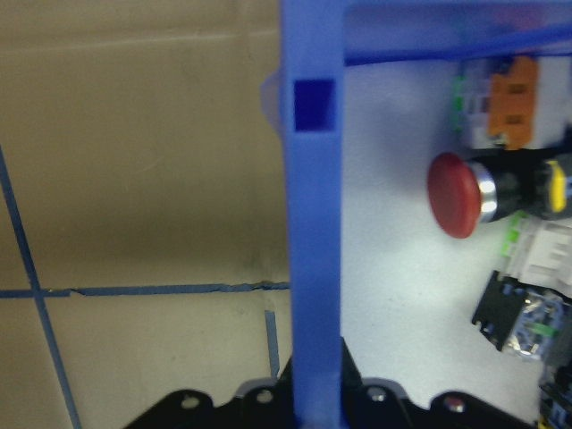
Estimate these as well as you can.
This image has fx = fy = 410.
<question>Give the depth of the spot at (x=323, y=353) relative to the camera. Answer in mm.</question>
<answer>104 mm.</answer>
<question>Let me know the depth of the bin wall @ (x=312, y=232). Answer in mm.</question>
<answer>95 mm.</answer>
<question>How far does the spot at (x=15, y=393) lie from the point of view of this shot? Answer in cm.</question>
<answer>47.0 cm.</answer>
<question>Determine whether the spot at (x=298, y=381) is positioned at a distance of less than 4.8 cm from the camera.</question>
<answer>No.</answer>
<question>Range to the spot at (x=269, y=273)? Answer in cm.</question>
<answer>40.8 cm.</answer>
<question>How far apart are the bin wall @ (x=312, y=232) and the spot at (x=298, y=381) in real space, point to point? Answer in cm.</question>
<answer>4.0 cm.</answer>
